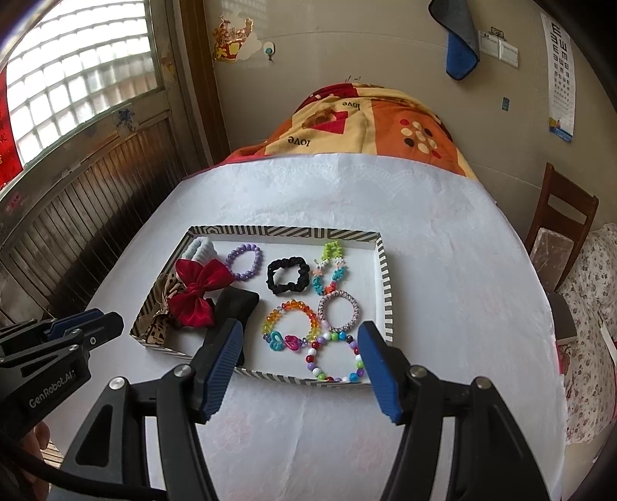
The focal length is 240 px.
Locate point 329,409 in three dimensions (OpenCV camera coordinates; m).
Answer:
(0.034, 0.156, 0.218)

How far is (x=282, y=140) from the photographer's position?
508 millimetres

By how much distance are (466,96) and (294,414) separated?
900mm

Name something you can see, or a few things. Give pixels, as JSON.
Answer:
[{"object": "beaded bracelet", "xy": [334, 358]}]

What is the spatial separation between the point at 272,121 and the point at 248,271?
2.110 ft

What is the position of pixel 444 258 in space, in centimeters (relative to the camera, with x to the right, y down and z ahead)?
(24.6, -0.8, 34.3)

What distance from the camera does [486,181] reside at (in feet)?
2.07

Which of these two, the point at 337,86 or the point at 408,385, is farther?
the point at 337,86

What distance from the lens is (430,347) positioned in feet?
0.82

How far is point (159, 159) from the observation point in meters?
0.57

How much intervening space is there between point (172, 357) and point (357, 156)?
494 millimetres

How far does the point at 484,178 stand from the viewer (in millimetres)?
624

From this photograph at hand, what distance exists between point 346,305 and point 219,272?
0.18 meters

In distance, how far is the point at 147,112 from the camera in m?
0.46

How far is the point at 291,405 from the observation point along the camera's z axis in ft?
0.73

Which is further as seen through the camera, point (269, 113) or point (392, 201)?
point (269, 113)

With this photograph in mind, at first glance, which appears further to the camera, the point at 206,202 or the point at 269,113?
the point at 269,113

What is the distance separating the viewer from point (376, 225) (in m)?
0.41
